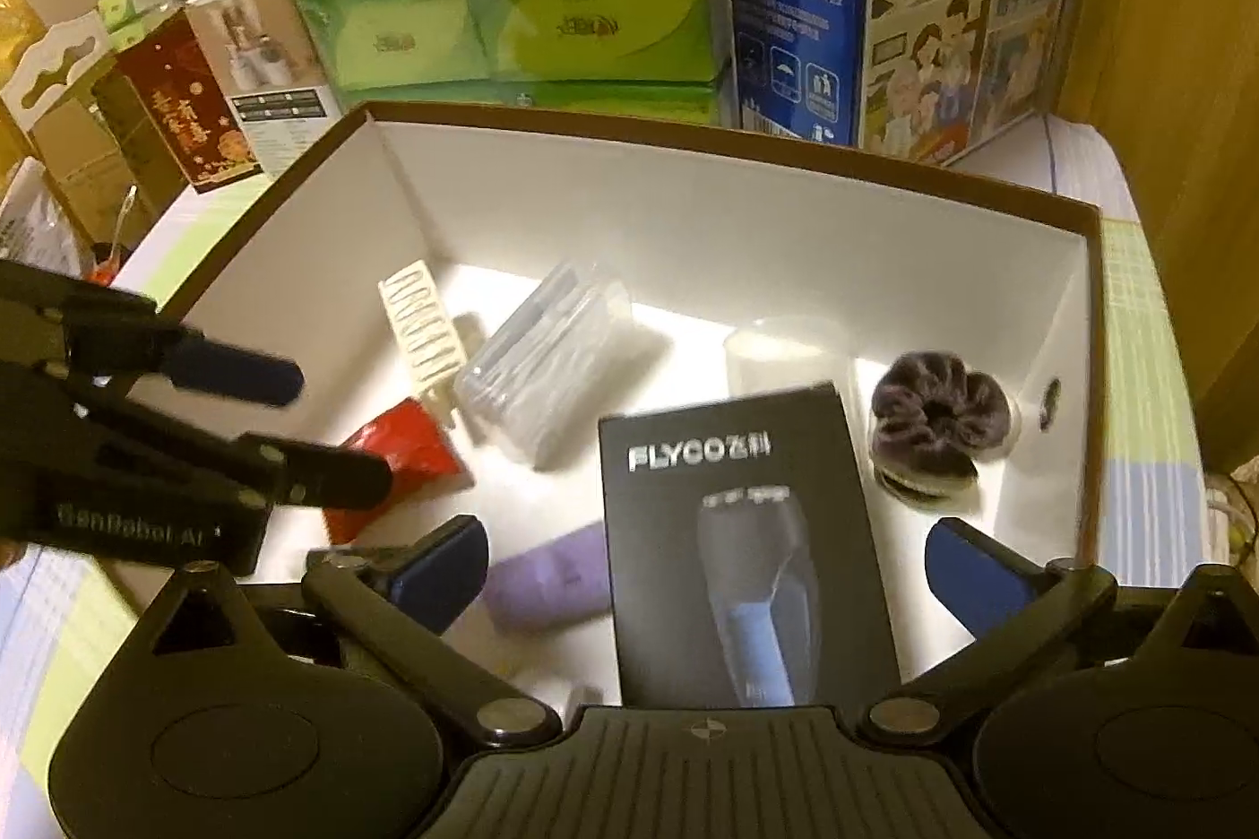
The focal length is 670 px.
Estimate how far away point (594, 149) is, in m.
0.265
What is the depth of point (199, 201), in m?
0.464
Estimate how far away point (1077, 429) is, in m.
0.169
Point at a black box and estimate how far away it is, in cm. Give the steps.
Pixel: (745, 581)
Opposite edges: (611, 585), (873, 546)
Size in pixels = sqrt((873 - 611)**2 + (585 - 546)**2) = 265 px
Actual size ~ 7.8 cm
Distance from the camera = focal length * actual size / size in pixels = 670 * 7.8 / 265 = 19.7 cm
